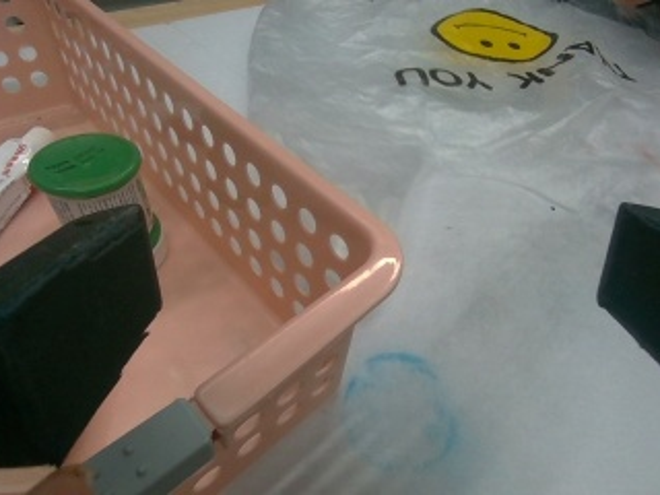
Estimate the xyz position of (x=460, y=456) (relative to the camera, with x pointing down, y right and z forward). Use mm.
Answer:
(78, 49, 164)

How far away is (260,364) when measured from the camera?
0.095 m

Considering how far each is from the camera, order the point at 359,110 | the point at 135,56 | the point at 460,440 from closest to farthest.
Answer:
the point at 460,440, the point at 135,56, the point at 359,110

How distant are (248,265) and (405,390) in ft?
0.277

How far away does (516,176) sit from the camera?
0.280m

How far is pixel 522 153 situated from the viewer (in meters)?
0.297

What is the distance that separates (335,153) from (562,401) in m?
0.187

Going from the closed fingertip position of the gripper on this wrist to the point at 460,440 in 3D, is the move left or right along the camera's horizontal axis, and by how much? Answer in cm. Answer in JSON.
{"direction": "right", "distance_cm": 3.9}

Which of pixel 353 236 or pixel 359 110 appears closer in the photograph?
pixel 353 236

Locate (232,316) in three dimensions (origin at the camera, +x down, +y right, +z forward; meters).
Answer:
(0.030, -0.043, 0.199)

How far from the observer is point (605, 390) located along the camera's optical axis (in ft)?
0.606

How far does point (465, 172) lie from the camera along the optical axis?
11.06 inches

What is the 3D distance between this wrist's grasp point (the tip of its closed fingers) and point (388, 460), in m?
0.099

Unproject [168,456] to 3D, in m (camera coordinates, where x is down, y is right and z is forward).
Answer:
(0.037, -0.029, 0.081)

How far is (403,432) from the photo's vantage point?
169mm

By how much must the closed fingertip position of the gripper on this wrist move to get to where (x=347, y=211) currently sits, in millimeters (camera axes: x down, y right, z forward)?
(-6, -6, 23)

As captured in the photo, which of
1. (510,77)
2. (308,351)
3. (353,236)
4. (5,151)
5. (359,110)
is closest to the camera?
(308,351)

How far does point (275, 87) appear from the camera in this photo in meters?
0.337

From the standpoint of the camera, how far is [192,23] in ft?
1.352

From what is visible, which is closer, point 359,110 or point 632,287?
point 632,287

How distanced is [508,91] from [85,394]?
0.365 metres

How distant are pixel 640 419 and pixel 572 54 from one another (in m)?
0.371

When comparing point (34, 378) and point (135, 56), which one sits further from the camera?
point (135, 56)

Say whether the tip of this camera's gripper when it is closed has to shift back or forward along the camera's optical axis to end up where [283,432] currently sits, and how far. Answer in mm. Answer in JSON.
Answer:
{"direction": "forward", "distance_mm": 53}

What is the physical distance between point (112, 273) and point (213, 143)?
4.22 inches

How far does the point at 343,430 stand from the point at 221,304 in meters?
0.077

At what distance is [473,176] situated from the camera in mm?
278
